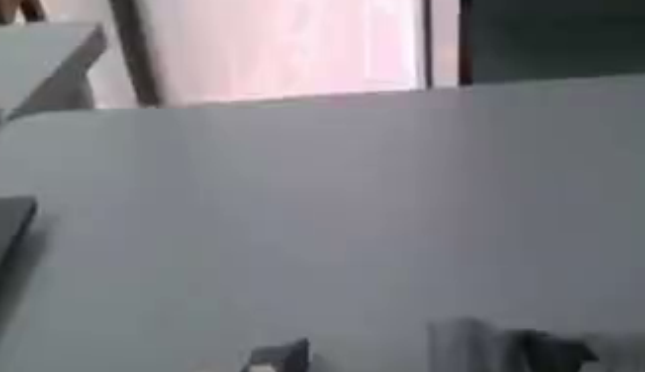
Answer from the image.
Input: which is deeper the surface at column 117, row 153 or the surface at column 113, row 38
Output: the surface at column 113, row 38
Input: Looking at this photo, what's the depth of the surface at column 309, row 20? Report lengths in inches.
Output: approximately 60.6 inches
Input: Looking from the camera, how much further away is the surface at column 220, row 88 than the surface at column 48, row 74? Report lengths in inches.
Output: approximately 45.5 inches
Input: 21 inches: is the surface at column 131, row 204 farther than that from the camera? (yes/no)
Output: no
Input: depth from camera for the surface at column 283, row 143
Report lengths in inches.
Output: approximately 14.5 inches
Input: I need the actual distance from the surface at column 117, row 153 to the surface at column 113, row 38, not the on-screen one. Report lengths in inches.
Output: approximately 53.1 inches
